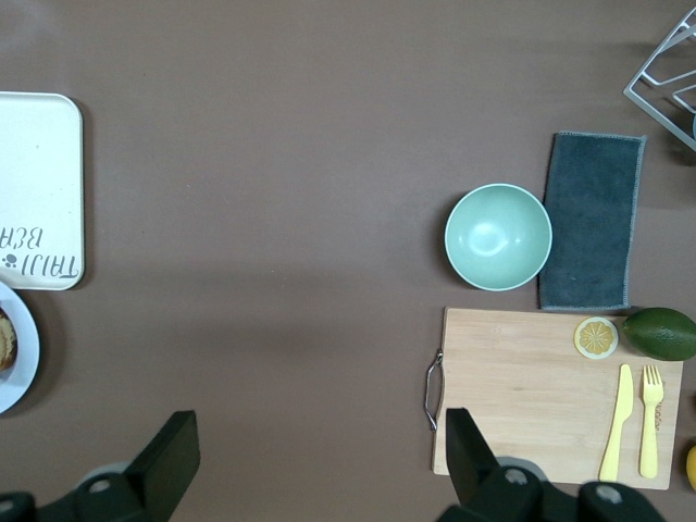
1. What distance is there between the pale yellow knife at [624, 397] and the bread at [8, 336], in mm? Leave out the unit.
844
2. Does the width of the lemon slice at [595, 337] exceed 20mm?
Yes.
